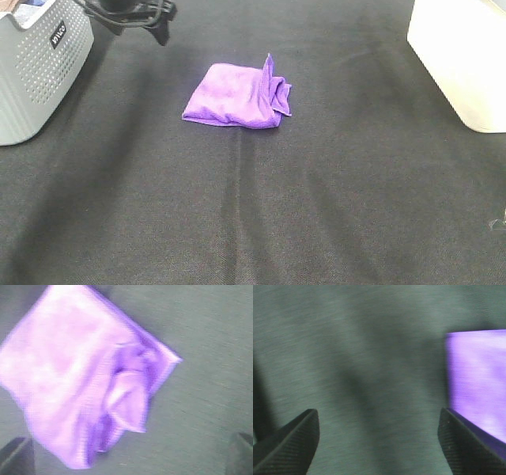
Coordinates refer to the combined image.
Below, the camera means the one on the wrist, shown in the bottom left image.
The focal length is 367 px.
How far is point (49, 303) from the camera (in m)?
0.383
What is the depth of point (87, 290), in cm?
37.5
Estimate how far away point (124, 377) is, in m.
0.352
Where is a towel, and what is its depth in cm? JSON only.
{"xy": [83, 373], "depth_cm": 36.3}
